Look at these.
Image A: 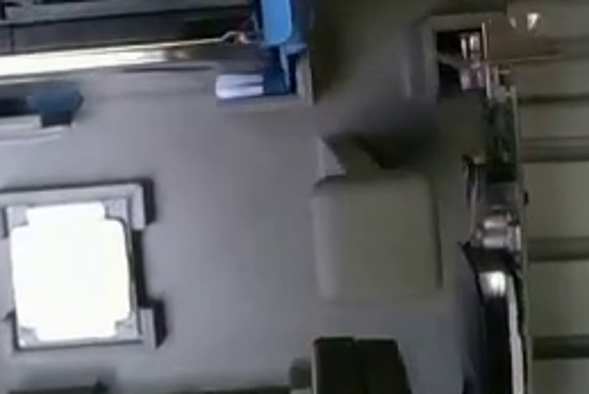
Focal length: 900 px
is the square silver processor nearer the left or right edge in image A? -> left
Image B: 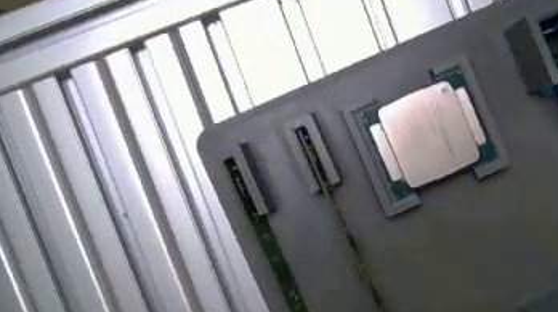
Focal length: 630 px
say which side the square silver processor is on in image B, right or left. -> right
